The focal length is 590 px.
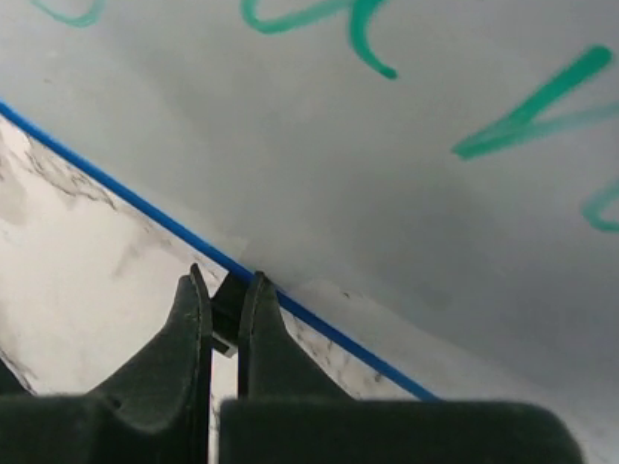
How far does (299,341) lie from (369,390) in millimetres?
28

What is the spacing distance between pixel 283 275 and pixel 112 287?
61 millimetres

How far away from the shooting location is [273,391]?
82 millimetres

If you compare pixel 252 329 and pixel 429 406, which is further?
pixel 252 329

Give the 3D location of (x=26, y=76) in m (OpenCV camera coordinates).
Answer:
(-0.087, -0.048, 0.172)

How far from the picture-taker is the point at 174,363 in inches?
3.64

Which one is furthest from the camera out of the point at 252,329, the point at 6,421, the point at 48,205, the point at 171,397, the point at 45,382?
the point at 45,382

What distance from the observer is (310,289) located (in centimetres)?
17.9

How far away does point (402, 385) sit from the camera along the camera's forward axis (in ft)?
0.620

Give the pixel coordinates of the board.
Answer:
(405,156)

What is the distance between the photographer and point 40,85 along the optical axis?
172 millimetres

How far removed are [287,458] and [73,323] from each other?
0.621ft

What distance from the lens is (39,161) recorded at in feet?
0.600

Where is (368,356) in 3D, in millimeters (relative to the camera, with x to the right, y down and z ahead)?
(18, 39, 187)

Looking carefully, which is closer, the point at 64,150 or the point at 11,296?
the point at 64,150

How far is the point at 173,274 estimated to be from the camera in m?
0.190

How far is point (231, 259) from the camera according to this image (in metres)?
0.182
